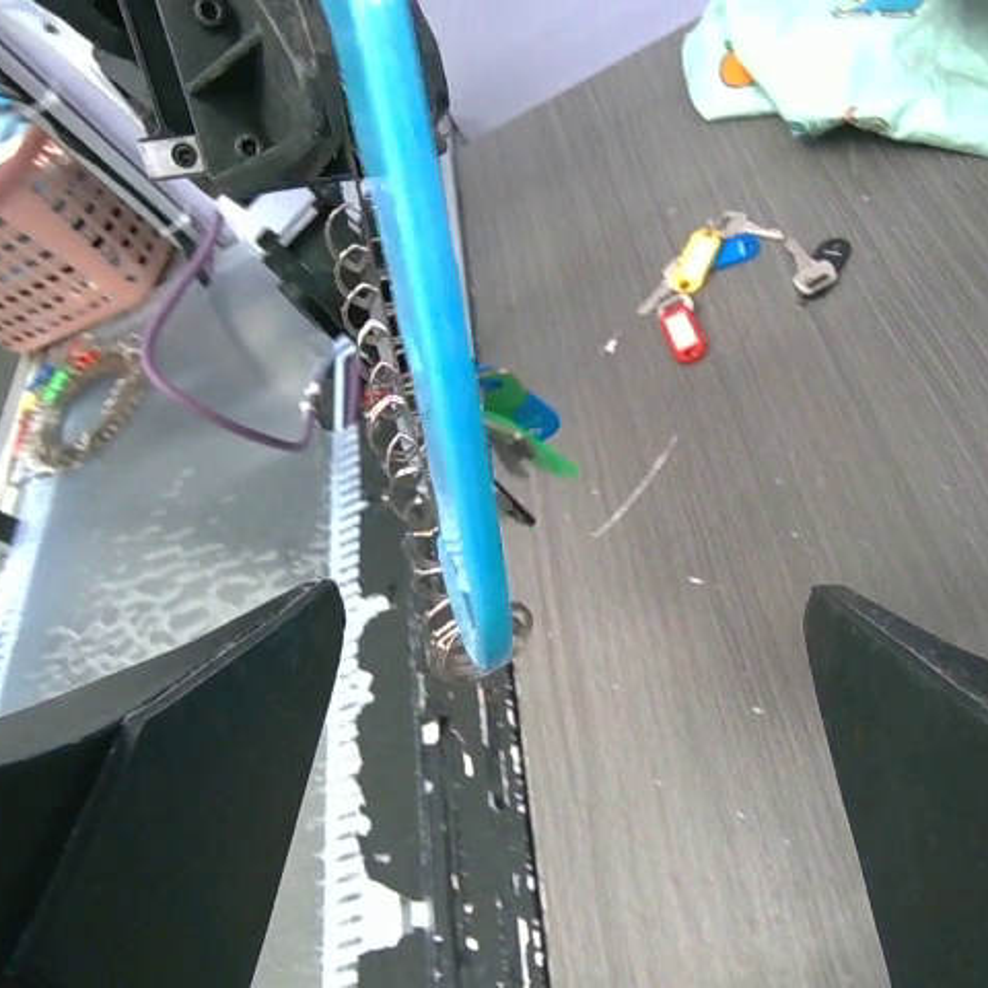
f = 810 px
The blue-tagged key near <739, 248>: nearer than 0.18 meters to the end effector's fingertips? No
